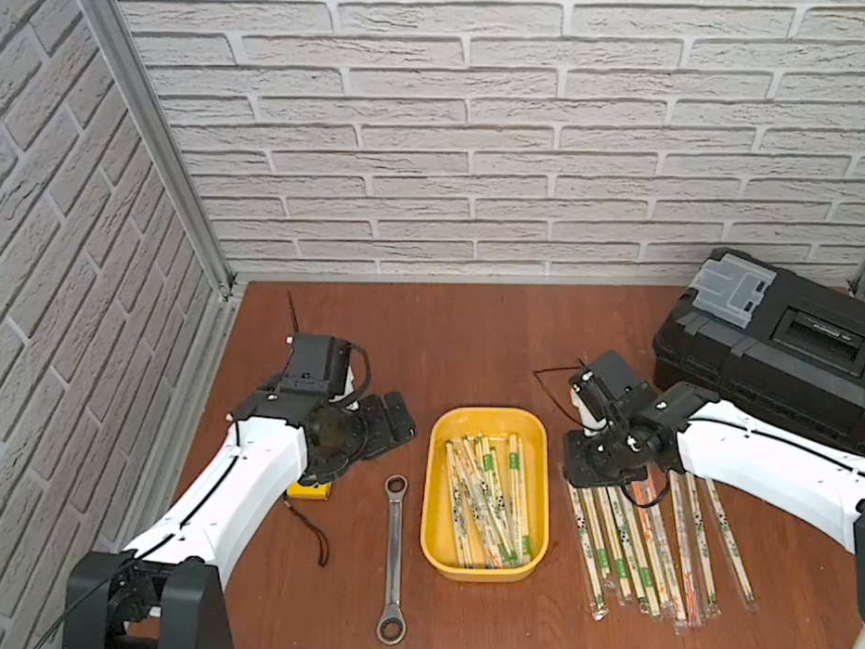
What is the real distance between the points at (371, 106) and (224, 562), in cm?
73.6
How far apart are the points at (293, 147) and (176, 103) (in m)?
0.173
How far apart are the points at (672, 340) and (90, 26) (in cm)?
88.6
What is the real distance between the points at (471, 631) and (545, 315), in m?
0.549
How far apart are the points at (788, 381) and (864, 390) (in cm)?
9.1
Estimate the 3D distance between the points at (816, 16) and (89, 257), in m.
1.017
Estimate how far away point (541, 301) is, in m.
1.206
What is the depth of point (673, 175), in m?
1.110
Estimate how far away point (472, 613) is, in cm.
86.1
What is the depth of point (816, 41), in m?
0.933
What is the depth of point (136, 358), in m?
0.991
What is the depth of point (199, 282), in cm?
121.0
